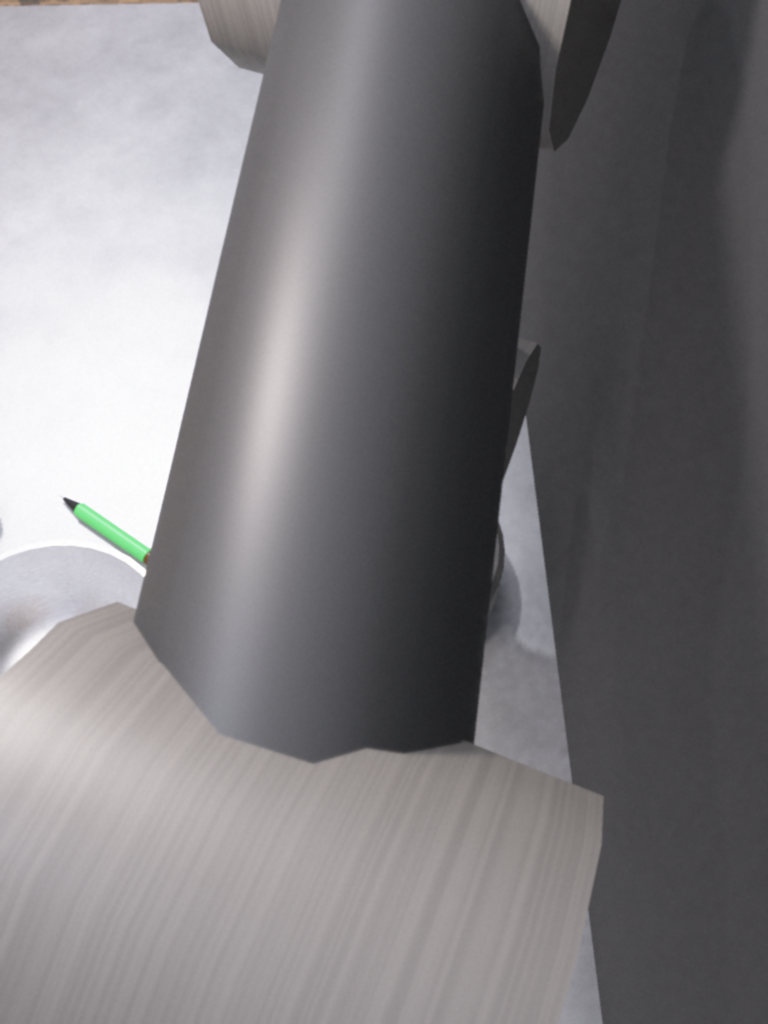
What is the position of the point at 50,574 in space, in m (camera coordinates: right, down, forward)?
(-0.200, 0.038, 0.577)

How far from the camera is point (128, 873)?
0.155m

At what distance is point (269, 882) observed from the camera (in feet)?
0.507

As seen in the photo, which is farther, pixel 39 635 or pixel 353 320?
pixel 39 635

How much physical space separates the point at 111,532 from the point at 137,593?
67 millimetres

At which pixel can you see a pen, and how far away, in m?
(108,529), 0.619 m

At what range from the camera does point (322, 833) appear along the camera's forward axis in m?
0.160

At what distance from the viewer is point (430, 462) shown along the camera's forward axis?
198 millimetres

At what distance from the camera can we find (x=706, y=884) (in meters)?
0.324

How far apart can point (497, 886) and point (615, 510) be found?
296 mm

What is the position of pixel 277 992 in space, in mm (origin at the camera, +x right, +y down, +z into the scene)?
(-16, 73, 146)

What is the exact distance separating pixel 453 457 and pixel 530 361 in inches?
9.75

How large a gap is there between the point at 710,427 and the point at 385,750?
0.602 feet

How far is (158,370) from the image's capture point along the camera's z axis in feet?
2.290

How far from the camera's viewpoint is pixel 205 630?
0.183 meters

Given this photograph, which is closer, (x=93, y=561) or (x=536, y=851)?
(x=536, y=851)

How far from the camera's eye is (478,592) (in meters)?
0.204

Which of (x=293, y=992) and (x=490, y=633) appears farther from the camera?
(x=490, y=633)
